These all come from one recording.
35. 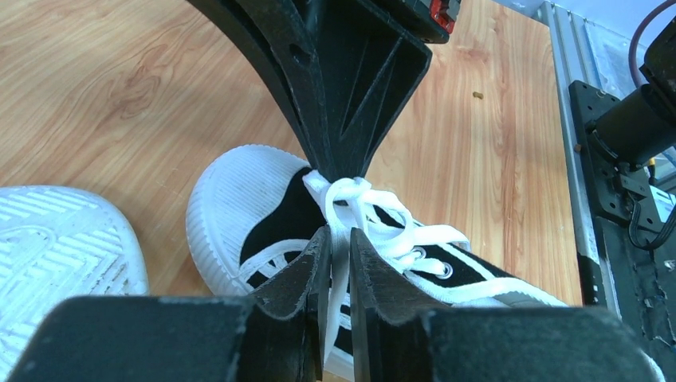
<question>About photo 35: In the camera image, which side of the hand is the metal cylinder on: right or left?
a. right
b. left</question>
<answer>a</answer>
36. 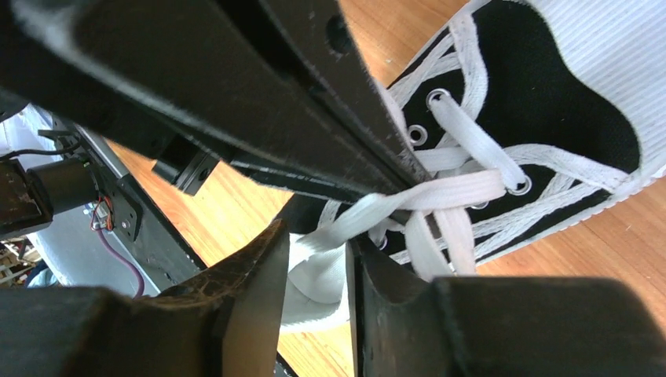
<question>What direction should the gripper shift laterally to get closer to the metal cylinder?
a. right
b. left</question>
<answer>b</answer>
